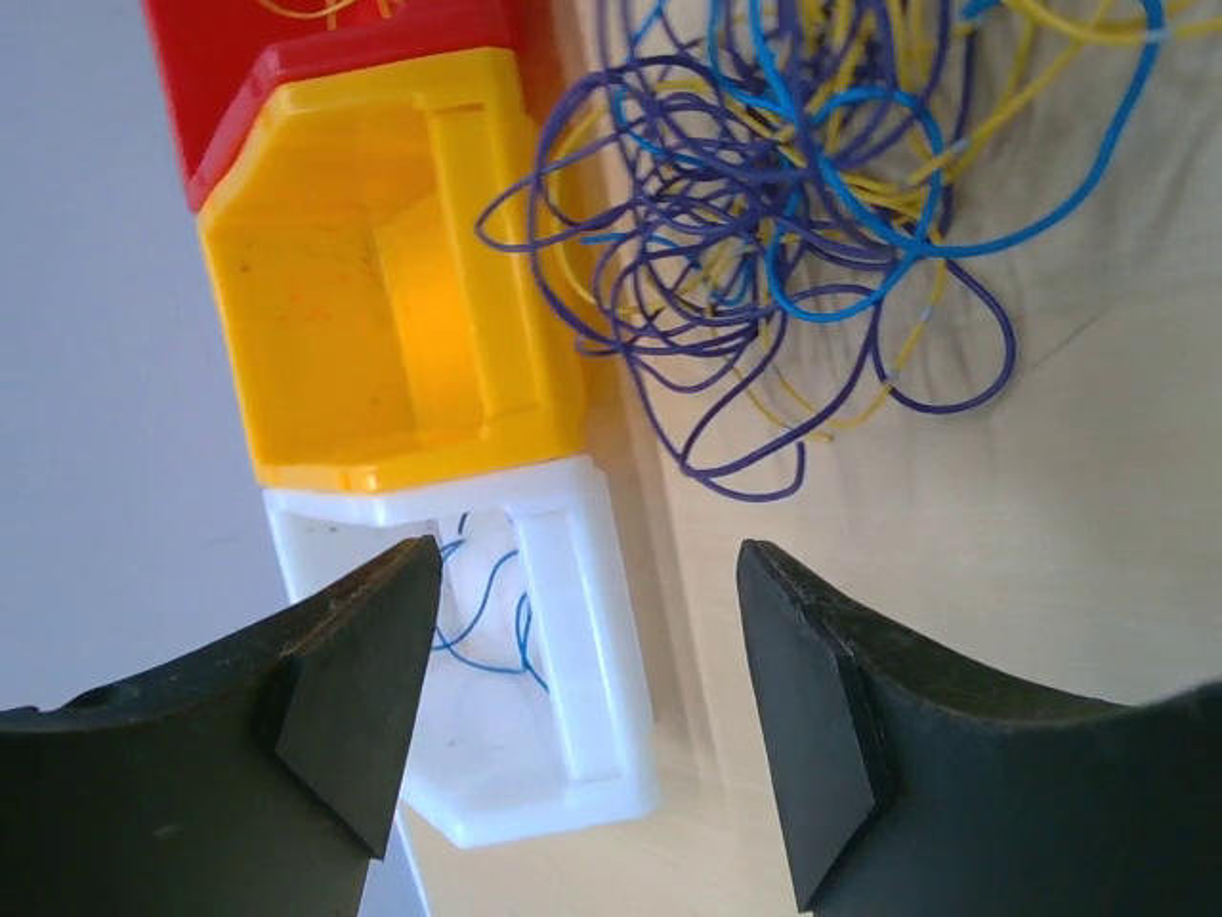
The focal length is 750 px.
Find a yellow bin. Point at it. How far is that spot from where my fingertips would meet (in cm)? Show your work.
Where the fingertips would meet: at (587, 550), depth ≈ 14.9 cm
Yellow bin: at (401, 354), depth ≈ 36.5 cm
Ahead = object depth − fingertip depth = 36.5 − 14.9 = 21.6 cm
Right of the fingertips ≈ -9.9 cm
Down from the fingertips ≈ -7.2 cm
Straight-line distance = √(ahead² + right² + down²) = √(21.6² + (-9.9)² + (-7.2)²) = 24.8 cm
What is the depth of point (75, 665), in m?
0.466
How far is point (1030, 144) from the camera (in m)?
0.142
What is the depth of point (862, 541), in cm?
19.2
